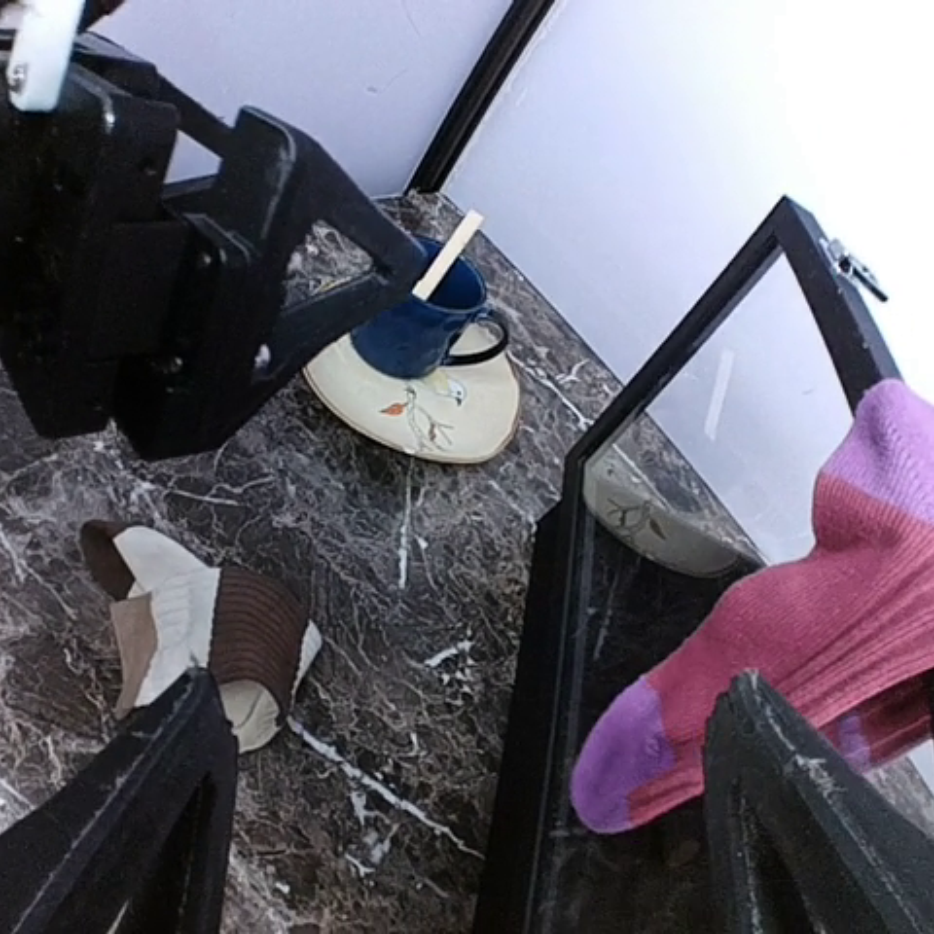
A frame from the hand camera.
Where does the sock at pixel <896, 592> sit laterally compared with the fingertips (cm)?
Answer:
Roughly 11.3 centimeters to the right for the sock at pixel <896, 592>.
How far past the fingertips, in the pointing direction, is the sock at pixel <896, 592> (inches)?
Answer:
Still 2.1 inches.
